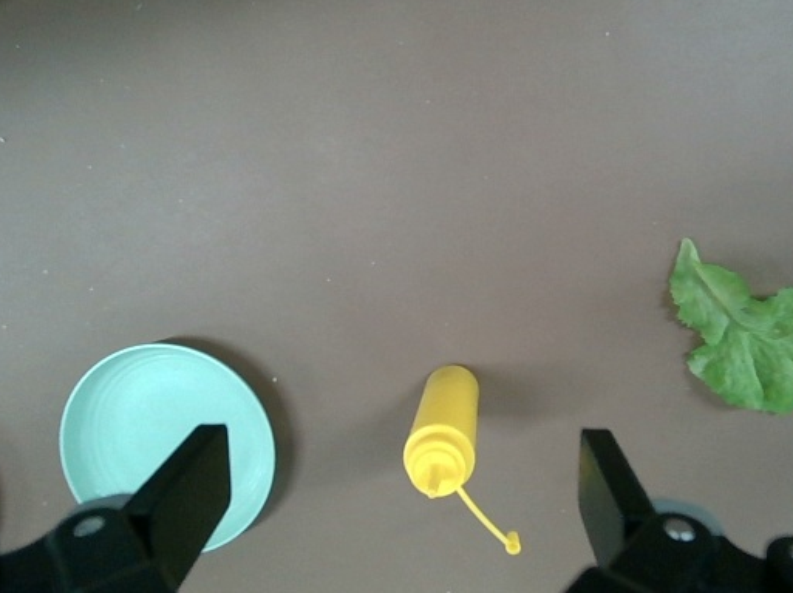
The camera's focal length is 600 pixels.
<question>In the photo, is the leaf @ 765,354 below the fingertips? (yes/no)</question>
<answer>No.</answer>
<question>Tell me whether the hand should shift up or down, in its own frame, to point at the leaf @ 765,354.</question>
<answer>Down.</answer>
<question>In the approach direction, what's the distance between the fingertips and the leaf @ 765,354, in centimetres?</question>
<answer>Roughly 32.5 centimetres.</answer>
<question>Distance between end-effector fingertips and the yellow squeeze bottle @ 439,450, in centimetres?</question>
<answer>Roughly 23.6 centimetres.</answer>
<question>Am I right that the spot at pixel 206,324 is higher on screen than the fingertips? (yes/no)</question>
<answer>Yes.</answer>
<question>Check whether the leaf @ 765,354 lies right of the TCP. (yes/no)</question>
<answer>Yes.</answer>
